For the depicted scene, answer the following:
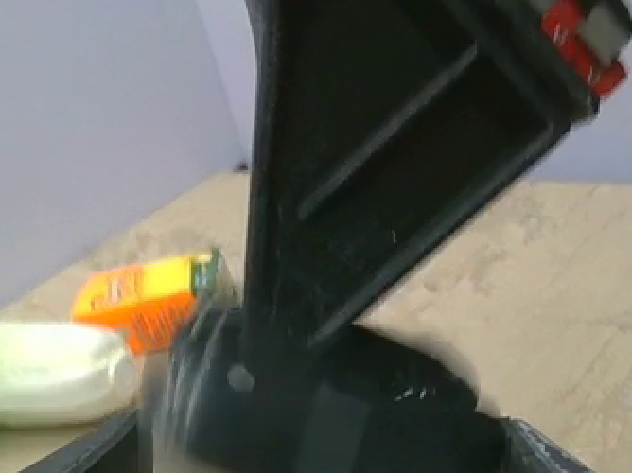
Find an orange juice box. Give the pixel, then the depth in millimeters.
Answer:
(144, 294), 593 millimeters

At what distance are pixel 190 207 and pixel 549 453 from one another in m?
0.80

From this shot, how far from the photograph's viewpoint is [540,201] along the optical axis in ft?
2.22

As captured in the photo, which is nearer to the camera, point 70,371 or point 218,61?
point 70,371

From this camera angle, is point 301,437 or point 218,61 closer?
point 301,437

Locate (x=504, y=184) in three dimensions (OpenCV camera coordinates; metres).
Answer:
(0.037, -0.010, 0.147)

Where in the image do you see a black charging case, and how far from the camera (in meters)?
(330, 420), 0.123 meters

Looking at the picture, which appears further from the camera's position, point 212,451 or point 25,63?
point 25,63

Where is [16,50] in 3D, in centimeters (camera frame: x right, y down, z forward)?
(-29.5, -18.1, 76.7)

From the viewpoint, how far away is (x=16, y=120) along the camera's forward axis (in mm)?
769

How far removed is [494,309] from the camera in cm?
53.5

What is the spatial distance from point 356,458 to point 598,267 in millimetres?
477

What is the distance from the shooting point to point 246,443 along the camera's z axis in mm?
124

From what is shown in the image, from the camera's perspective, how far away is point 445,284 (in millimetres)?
584

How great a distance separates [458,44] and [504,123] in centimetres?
1.8

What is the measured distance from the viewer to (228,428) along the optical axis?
0.408ft

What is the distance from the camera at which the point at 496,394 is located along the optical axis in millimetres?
448

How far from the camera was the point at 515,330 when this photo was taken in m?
0.51

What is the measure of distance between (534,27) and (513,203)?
571 millimetres
